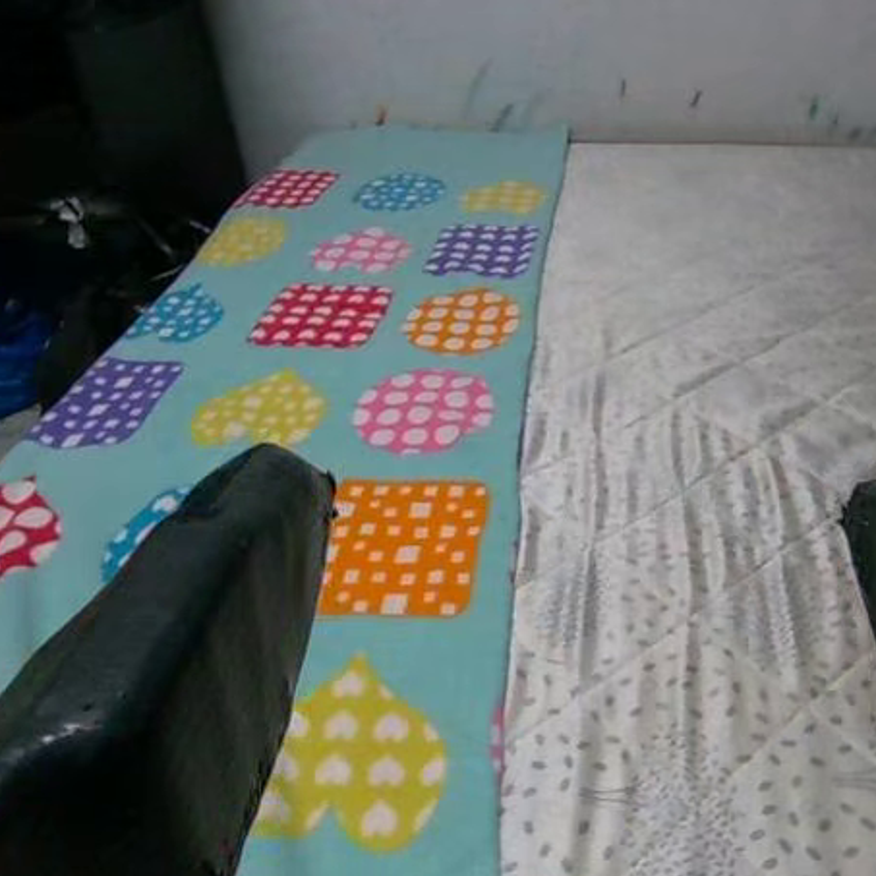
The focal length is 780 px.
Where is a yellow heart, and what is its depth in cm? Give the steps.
Pixel: (277, 407)
Endpoints: (199, 409), (325, 406)
Span in pixels = sqrt((325 - 199)**2 + (409 - 406)**2) = 126 px
Physical span ~ 11.9 cm
Distance from the camera = focal length * physical span / span in pixels = 780 * 11.9 / 126 = 73.7 cm
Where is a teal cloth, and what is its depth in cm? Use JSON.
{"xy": [443, 666], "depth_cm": 50.6}
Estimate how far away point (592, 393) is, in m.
0.74
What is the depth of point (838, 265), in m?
0.91
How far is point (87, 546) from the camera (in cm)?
59.7
